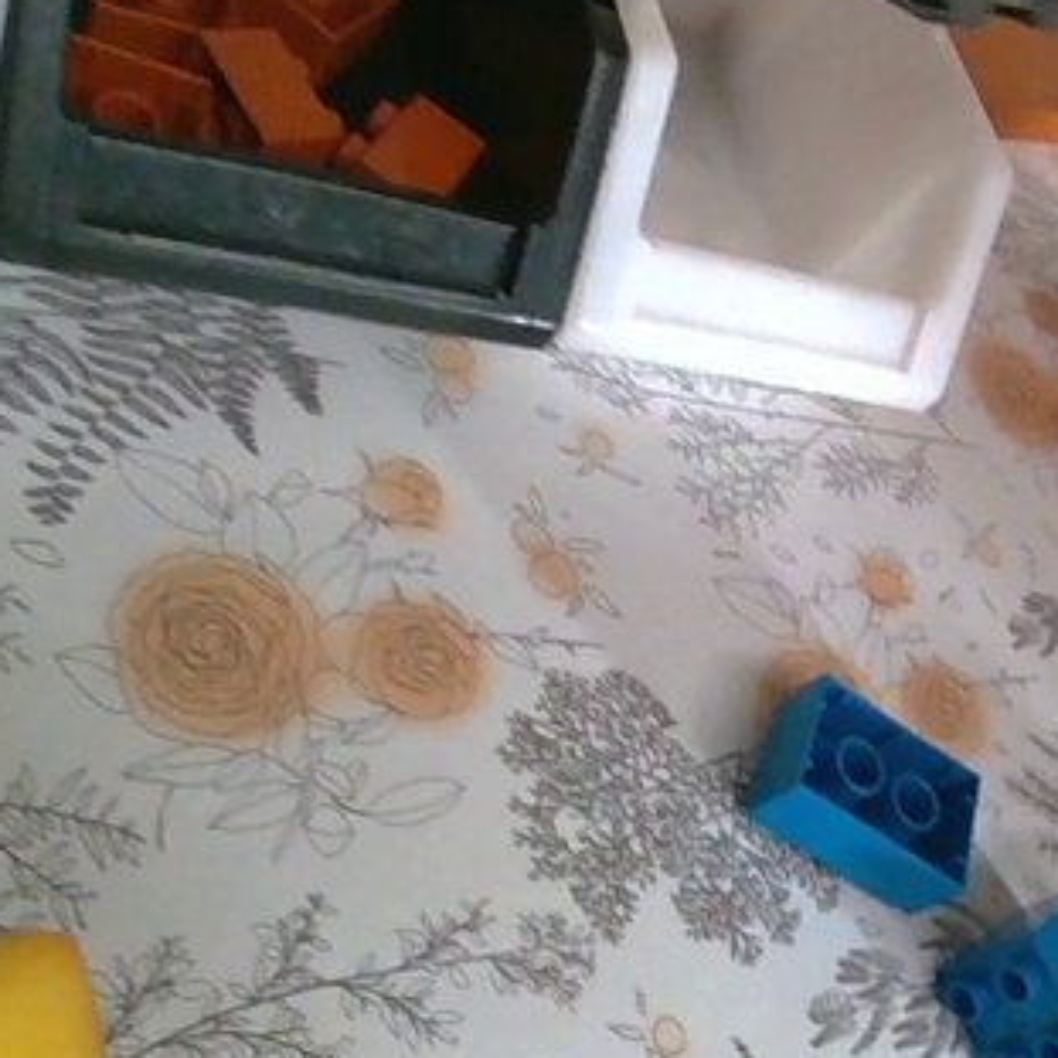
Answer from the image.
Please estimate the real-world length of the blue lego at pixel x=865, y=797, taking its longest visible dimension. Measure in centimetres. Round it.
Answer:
5 cm
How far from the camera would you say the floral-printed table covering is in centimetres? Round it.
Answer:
26 cm
